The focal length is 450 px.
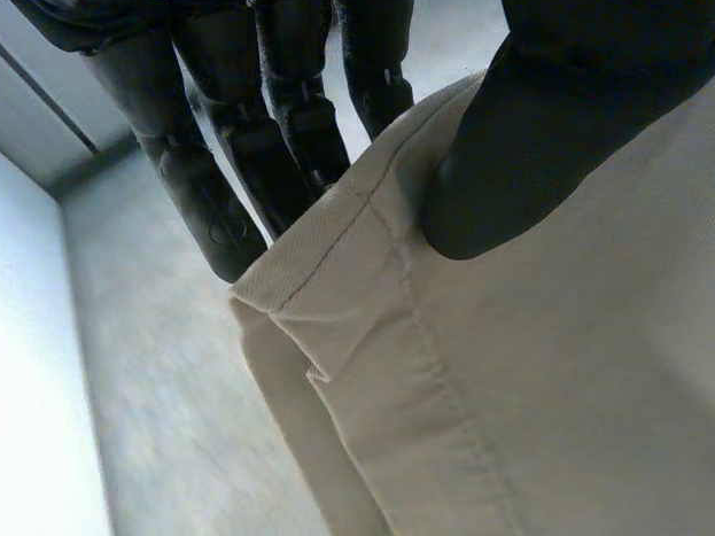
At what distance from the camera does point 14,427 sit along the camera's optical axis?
2.054 ft

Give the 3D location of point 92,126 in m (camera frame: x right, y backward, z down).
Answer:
(-0.666, -1.129, -0.355)

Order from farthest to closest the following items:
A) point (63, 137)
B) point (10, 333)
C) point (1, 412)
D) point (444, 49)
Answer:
1. point (63, 137)
2. point (444, 49)
3. point (10, 333)
4. point (1, 412)

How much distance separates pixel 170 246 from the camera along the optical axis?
0.948m

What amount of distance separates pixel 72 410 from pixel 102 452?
8.9cm

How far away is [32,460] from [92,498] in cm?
10.4

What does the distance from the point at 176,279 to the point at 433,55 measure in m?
0.699

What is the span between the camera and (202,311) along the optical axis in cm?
82.4

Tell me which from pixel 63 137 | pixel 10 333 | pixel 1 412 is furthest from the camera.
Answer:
pixel 63 137

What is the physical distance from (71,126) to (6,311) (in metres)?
0.562

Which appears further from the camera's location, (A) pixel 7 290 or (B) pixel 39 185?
(B) pixel 39 185

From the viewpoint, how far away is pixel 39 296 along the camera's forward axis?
85.3 cm

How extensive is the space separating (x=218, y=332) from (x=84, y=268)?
437 millimetres

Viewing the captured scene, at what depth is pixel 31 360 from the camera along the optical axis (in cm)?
73.2

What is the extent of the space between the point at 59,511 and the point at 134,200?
700 millimetres

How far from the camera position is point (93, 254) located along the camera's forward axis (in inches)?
39.93

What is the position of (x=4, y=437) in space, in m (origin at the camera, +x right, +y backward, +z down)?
(-0.478, -0.602, 0.230)

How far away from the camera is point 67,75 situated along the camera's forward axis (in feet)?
3.401

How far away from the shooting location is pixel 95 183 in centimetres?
117.6

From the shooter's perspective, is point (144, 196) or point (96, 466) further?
point (144, 196)

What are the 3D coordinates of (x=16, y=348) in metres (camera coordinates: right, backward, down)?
(-0.553, -0.722, 0.130)

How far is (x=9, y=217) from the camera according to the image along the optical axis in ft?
3.065

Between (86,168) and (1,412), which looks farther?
(86,168)
